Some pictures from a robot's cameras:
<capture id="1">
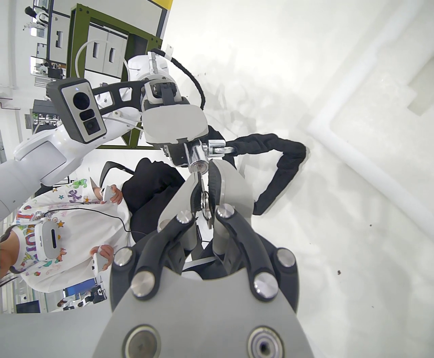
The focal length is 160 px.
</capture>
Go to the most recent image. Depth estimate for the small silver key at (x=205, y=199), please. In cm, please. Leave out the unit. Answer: 11.8
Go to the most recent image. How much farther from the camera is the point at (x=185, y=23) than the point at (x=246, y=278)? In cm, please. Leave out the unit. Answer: 30.6
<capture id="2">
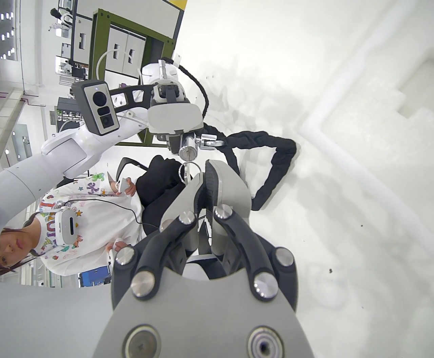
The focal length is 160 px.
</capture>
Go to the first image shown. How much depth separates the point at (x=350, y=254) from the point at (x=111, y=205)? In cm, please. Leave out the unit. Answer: 59.2
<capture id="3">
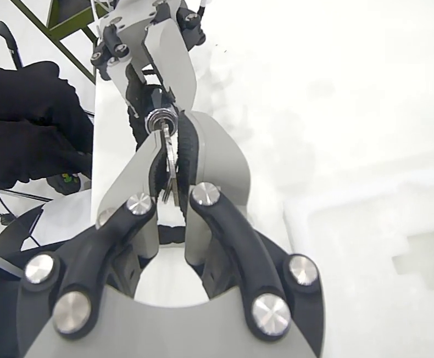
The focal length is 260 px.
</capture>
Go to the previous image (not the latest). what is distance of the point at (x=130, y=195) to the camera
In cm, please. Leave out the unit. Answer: 86.9
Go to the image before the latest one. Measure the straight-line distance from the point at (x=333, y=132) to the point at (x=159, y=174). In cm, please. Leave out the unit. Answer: 77.5
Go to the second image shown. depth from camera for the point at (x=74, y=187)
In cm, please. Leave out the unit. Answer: 74.6
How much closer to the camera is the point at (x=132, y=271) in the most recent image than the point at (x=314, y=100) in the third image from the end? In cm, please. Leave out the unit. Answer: 12.3
